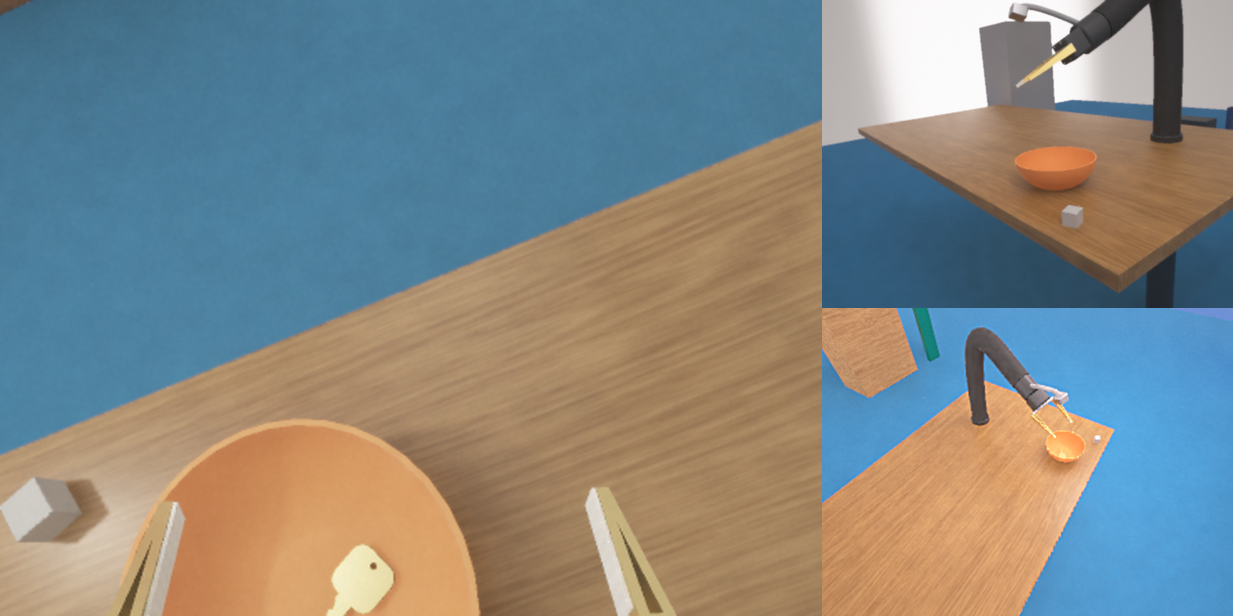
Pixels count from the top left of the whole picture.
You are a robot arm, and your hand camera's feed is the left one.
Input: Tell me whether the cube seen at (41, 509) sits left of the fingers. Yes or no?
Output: Yes
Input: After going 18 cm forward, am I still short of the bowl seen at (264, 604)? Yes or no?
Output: No
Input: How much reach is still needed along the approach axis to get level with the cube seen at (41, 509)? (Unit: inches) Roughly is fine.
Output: Roughly 5 in ahead of the tips.
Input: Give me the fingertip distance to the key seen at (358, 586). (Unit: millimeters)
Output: 214 mm in a straight line.
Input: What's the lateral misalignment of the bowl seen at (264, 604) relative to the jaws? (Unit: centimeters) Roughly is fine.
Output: I'd say 7 cm to the left.
